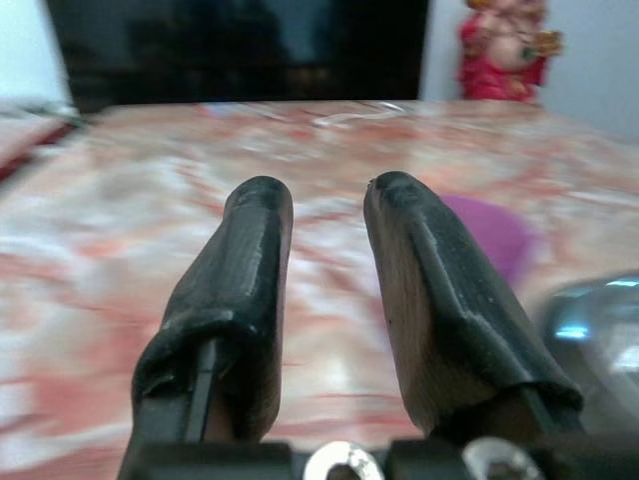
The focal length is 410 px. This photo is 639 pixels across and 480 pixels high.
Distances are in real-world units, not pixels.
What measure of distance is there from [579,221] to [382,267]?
393mm

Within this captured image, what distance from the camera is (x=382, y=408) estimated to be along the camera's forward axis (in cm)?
20.7

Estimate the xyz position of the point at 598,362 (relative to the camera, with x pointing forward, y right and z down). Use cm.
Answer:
(19.0, 13.3, 6.0)

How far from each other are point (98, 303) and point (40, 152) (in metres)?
0.509

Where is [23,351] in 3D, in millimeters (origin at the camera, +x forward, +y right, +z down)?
(236, -172, 67)

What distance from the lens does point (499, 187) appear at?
0.468 metres

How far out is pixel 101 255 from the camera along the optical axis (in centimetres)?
32.5

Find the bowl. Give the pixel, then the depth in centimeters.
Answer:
(599, 319), 20.7 centimeters

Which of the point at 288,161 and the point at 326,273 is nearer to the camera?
the point at 326,273

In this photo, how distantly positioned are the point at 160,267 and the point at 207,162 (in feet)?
0.790

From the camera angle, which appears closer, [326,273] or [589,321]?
[589,321]

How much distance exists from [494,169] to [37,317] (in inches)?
19.77

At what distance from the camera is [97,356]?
0.766 feet

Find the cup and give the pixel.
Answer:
[494, 235]

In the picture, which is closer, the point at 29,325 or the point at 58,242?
the point at 29,325

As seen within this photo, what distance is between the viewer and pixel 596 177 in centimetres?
50.1

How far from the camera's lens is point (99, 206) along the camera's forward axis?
406 millimetres

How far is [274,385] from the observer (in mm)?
75

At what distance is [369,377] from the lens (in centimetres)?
22.4
